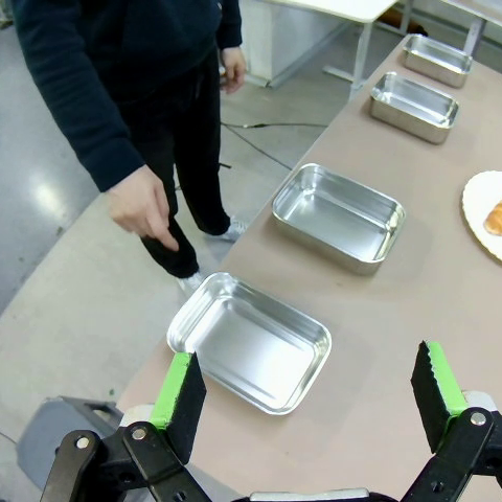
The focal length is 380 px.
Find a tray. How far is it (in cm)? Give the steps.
Pixel: (260, 347)
Edge pixels: (222, 384), (274, 299)
Size in the image = √((274 - 222)² + (384 - 299)²) = 100 px
Real size ≈ 13.0 cm
Depth = focal length · real size / size in the image = 380 · 13.0 / 100 = 49.4 cm
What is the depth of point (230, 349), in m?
0.497
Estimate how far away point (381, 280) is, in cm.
55.7
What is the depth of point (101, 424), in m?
0.898
